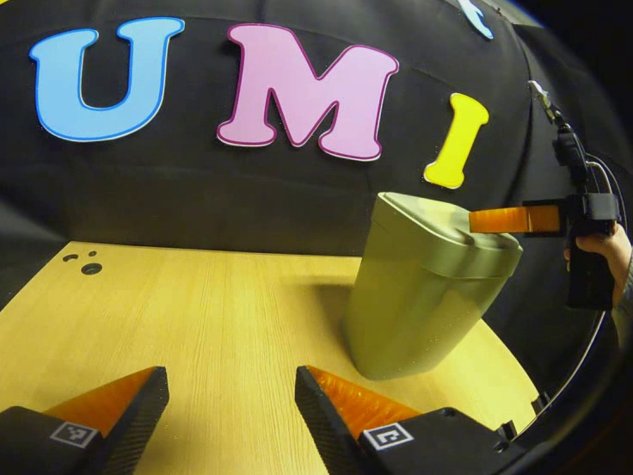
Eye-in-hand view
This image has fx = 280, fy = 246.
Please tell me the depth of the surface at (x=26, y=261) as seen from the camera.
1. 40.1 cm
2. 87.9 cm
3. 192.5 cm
1
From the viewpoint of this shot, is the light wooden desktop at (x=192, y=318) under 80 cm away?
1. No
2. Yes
2
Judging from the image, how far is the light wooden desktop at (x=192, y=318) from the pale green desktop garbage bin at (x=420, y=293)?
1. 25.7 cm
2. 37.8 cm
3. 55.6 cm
2
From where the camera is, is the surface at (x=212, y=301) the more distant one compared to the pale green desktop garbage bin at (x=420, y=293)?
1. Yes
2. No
1
